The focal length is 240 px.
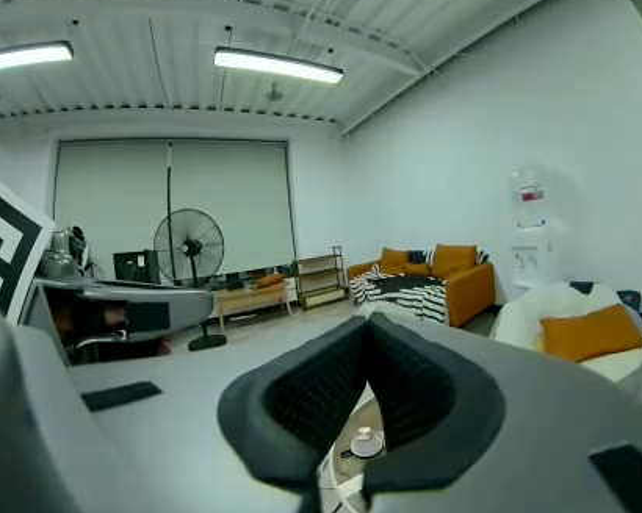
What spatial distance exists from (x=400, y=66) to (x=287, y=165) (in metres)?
2.233

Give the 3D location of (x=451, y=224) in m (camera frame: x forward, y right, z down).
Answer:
(2.200, 1.348, -0.289)

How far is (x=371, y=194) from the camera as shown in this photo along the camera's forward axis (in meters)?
3.363

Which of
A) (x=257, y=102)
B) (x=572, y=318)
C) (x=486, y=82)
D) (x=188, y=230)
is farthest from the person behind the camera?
(x=257, y=102)

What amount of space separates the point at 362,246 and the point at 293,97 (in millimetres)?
2475

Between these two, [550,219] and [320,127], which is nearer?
[550,219]

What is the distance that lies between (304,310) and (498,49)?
371.0 cm

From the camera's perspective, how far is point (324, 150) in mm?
3574

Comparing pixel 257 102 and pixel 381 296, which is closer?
pixel 381 296

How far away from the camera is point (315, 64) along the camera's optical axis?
1.651m

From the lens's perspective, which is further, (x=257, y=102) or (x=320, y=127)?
(x=320, y=127)

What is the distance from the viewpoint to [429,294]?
1920mm

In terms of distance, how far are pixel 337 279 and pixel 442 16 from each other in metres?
3.623

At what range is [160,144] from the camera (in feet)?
9.394

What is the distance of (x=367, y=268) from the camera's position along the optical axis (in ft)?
10.374

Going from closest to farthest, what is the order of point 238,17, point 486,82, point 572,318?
point 572,318 → point 238,17 → point 486,82

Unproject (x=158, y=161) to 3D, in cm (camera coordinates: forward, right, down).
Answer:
(289.0, -229.5, -115.7)

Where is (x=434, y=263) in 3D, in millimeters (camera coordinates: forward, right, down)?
(2367, 1195, 116)

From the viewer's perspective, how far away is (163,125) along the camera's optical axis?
104.42 inches

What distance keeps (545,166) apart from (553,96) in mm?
583

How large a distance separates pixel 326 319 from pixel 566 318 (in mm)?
2303

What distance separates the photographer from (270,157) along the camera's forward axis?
3.448m

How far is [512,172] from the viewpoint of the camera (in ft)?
4.313
